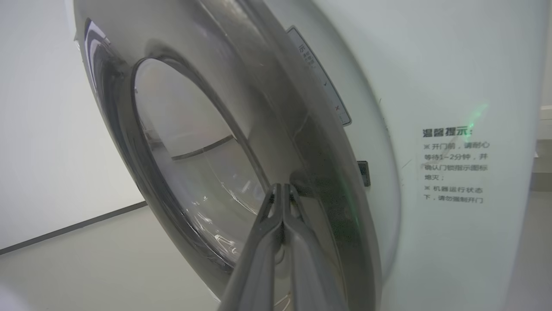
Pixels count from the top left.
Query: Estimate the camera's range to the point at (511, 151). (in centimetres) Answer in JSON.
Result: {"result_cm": 8.0}
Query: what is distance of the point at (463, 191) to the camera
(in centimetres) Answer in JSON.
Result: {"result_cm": 9.5}
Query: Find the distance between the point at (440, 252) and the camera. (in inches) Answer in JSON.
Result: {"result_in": 4.4}
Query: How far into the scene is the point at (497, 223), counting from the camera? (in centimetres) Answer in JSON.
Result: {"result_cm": 9.1}
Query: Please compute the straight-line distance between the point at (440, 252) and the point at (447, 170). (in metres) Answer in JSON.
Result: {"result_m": 0.049}
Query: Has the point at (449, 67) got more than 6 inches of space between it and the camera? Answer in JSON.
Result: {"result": false}
